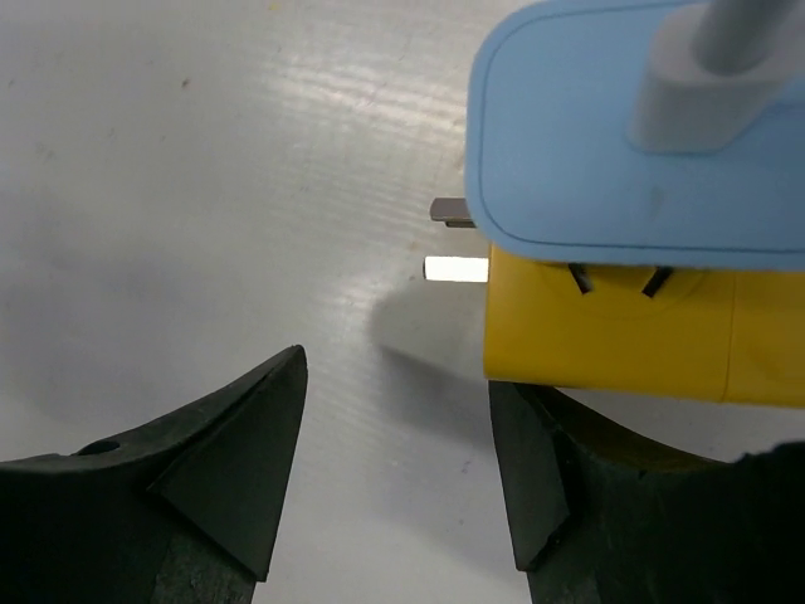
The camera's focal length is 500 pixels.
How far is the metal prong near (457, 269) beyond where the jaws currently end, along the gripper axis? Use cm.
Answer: 2.8
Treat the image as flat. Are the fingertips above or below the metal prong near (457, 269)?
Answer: below
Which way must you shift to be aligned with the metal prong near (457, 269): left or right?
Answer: right
